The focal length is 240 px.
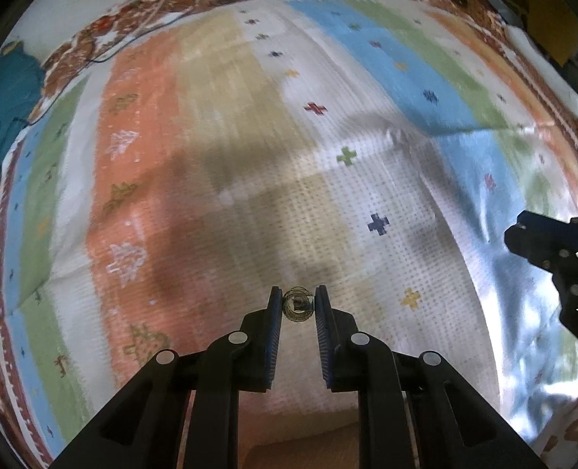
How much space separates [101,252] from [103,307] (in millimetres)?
46

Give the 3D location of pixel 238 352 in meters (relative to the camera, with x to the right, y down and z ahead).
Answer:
(-0.017, 0.038, 0.069)

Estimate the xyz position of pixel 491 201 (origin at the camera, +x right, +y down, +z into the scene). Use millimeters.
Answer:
(189, -32, 160)

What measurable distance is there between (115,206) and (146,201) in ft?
0.121

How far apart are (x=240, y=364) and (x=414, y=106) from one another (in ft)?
0.822

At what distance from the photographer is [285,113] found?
0.592ft

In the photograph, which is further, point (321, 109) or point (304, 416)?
point (321, 109)

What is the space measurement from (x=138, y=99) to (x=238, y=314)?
0.260m

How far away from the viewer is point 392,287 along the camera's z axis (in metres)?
0.145

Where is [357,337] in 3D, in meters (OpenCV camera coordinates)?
(0.023, 0.036, 0.074)

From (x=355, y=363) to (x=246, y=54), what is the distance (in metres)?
0.299

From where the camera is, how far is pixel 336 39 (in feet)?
0.731

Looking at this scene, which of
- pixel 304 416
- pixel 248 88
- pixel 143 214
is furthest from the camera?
pixel 248 88

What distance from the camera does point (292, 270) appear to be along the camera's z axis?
5.95 inches

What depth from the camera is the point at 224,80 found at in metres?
0.201

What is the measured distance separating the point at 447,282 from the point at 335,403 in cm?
11.6

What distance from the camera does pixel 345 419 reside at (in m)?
0.122

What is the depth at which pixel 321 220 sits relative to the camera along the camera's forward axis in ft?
0.519

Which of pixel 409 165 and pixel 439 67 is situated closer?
pixel 409 165

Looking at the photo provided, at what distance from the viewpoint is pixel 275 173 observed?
16.3cm

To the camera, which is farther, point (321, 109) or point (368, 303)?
point (321, 109)

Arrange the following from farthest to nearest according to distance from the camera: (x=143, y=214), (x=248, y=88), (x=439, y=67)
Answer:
(x=439, y=67), (x=248, y=88), (x=143, y=214)

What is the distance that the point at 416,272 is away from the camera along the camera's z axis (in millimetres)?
146
